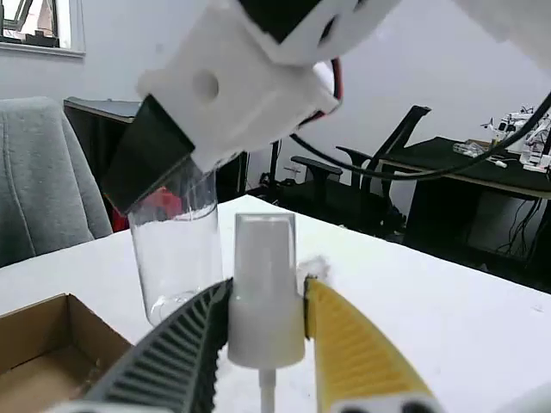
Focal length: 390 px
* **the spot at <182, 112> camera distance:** 11.2 cm
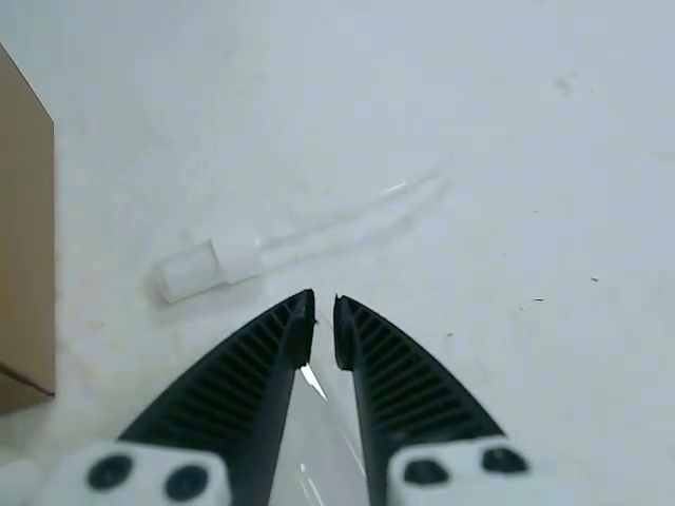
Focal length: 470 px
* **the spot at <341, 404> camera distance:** 17.0 cm
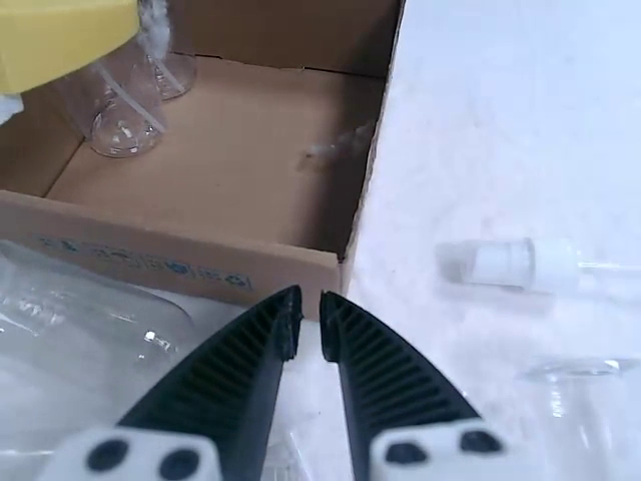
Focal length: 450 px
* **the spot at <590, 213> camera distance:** 20.2 cm
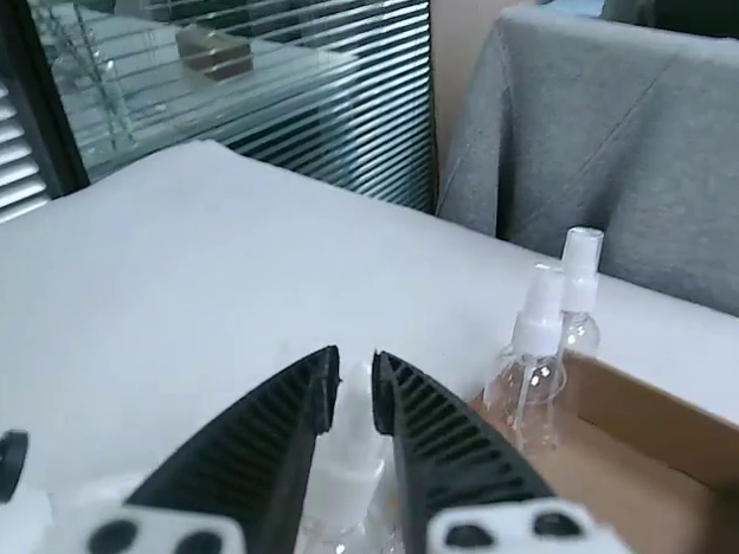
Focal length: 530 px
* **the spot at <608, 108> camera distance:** 43.1 cm
